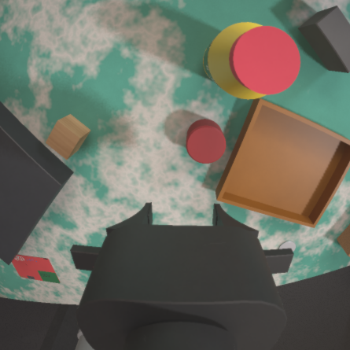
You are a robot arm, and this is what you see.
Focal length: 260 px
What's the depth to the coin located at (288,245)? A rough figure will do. The depth is 29 cm.
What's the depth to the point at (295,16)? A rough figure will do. The depth is 18 cm.
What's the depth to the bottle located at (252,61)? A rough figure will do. The depth is 9 cm.
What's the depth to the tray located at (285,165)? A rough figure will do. The depth is 24 cm.
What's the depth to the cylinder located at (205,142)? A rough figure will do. The depth is 21 cm.
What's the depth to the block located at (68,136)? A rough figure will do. The depth is 22 cm.
